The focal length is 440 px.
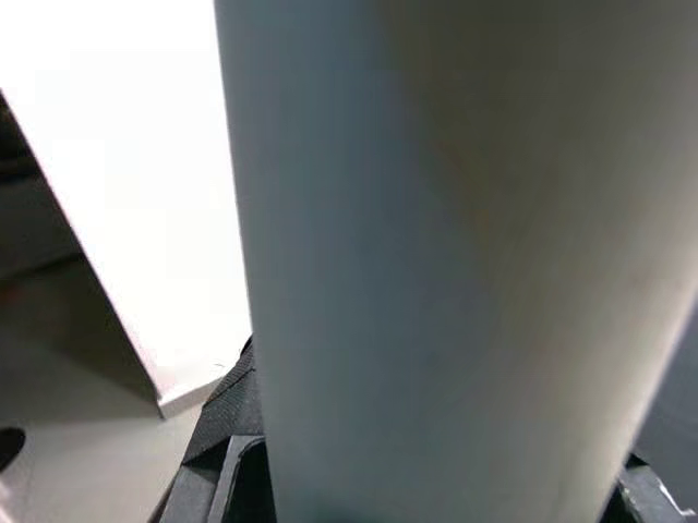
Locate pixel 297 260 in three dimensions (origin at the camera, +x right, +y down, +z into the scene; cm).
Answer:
(-0.7, 0.0, 5.3)

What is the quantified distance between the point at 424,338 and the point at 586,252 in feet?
0.063

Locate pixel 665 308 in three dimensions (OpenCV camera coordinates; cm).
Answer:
(3.8, 0.6, 5.3)

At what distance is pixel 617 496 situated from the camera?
6.4cm

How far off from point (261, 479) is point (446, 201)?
5.1 centimetres

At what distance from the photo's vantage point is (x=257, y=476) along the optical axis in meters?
0.066

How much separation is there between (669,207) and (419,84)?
0.031 meters

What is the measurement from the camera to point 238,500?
0.202 ft

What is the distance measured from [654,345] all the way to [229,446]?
0.060 meters

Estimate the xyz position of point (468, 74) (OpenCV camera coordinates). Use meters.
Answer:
(0.011, -0.017, 0.040)

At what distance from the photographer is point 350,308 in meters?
0.052

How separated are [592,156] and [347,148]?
0.080 feet

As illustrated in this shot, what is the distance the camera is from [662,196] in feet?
0.155

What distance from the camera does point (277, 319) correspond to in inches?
2.27

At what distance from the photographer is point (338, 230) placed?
50mm

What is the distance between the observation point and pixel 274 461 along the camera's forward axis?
65mm

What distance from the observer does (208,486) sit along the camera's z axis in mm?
62
